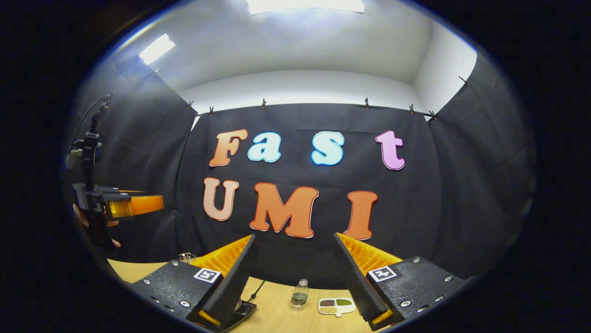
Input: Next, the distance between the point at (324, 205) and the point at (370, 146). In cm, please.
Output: 40.3
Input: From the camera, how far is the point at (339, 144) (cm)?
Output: 76.9
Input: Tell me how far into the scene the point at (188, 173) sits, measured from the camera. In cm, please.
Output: 89.2
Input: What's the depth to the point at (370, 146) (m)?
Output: 0.738
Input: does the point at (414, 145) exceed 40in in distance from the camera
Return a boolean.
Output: false
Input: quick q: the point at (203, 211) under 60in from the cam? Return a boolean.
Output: true
